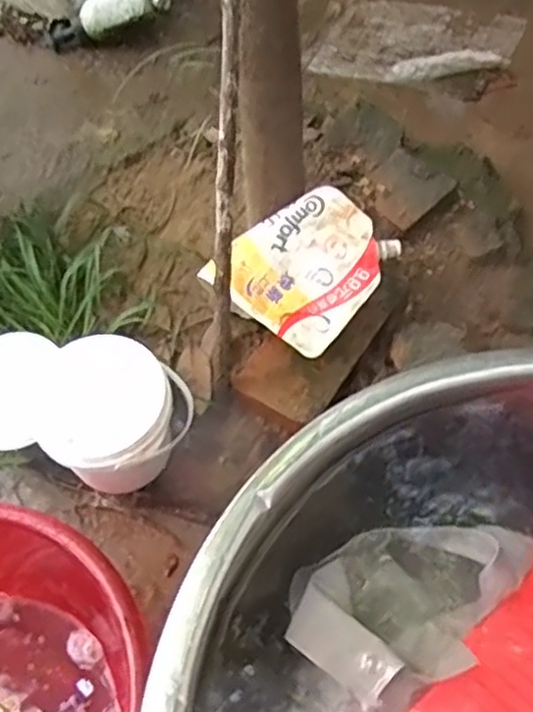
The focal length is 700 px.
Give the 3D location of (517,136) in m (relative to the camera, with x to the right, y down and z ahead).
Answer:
(0.381, -0.333, 1.056)

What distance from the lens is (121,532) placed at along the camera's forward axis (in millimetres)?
730

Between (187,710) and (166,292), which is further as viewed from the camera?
(166,292)

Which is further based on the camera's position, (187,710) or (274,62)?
(274,62)

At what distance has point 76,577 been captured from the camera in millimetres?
694

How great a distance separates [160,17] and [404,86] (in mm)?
514

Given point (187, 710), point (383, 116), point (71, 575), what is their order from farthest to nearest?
point (383, 116) → point (71, 575) → point (187, 710)

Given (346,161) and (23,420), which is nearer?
(23,420)

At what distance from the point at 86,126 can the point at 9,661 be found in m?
0.83

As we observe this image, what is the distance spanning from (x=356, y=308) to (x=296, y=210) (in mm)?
129

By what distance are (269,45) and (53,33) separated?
81.5 centimetres

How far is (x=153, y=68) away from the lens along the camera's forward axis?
3.860 ft

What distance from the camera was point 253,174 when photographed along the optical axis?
79.5cm

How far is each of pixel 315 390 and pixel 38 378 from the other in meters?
0.29

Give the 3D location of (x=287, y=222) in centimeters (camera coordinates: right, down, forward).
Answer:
(2.3, -15.0, 78.3)

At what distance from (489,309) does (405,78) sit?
516mm

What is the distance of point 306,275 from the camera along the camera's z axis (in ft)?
2.59

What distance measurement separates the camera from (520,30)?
122.0cm

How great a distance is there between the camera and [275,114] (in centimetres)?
74.5

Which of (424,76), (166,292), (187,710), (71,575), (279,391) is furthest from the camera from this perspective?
(424,76)

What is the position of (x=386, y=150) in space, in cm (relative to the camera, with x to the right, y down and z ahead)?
(16.6, -28.4, 96.5)

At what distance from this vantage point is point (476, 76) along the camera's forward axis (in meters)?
1.15

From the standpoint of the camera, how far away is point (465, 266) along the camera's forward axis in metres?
0.91
